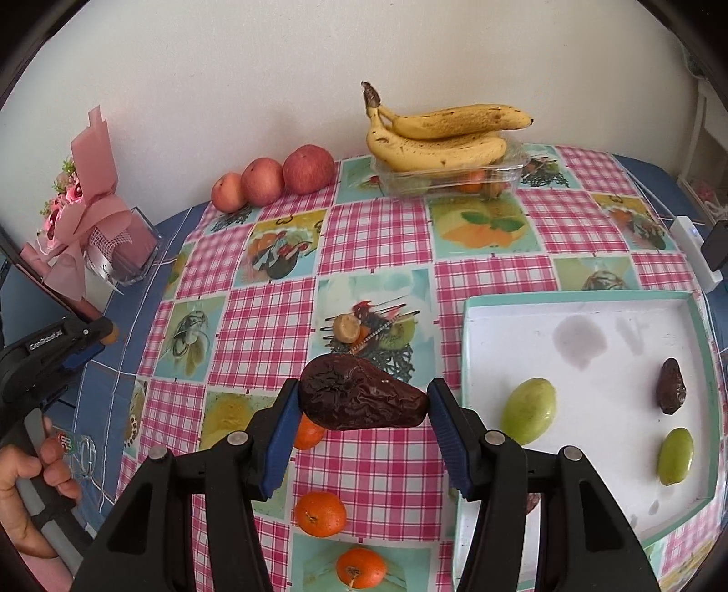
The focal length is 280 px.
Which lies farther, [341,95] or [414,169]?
[341,95]

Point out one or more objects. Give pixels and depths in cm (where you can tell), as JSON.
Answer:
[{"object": "dark wrinkled avocado", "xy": [362, 399], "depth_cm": 10.5}, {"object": "clear punnet", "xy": [455, 176]}, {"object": "small tan fruit", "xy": [346, 328], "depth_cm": 24.0}, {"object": "white tray", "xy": [587, 305], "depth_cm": 19.3}, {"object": "bench", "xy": [373, 237], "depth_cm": 30.2}]

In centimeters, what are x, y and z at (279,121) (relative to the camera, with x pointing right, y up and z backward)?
(-13.6, 31.3, -36.5)

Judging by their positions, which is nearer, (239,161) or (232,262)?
(232,262)

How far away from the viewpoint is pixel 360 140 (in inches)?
15.42

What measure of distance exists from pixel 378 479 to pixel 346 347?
120 mm

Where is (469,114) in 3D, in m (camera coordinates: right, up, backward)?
(0.125, 0.232, -0.248)

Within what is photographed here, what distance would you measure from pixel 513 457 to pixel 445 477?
14.1cm

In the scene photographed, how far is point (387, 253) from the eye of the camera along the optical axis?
11.20 inches

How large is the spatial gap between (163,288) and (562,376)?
0.555 meters

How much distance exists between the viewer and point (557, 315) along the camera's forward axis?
207 mm

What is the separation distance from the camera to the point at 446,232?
28.0 cm

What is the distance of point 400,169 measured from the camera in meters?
0.275

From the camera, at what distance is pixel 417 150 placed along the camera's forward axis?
10.35 inches

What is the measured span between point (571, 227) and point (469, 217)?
0.413ft

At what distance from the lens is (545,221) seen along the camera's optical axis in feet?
0.837

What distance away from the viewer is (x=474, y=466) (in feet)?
0.217

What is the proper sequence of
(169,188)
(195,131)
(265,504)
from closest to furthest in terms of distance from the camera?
(265,504)
(195,131)
(169,188)
